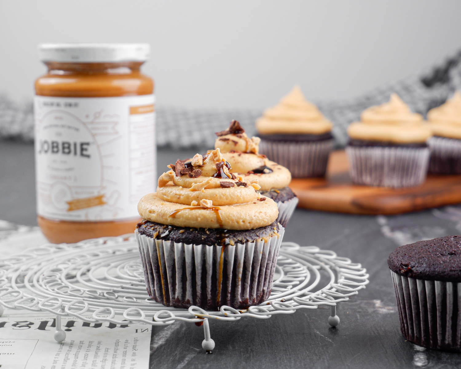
1. Please, the length of the glass jar of peanut butter at (92,139)?
1: 5 inches 2: 9 inches 3: 36 inches 4: 18 inches
1: 5 inches
2. How far is the chopped chocolate piece at (232,129) from where the picture was taken?
1: 178 inches 2: 19 inches 3: 84 inches 4: 40 inches
2: 19 inches
3. From where the camera stands, is the fluted paper liner at (209,272) or the glass jar of peanut butter at (92,139) closer?
1: the fluted paper liner 2: the glass jar of peanut butter
1: the fluted paper liner
4. What would you say the width of the glass jar of peanut butter at (92,139) is? (in inches) Round it.
3 inches
5. Which spans more at its longest, the peanut butter frosting swirl at (207,197) or the chopped chocolate piece at (232,129)?
1: the peanut butter frosting swirl 2: the chopped chocolate piece
1: the peanut butter frosting swirl
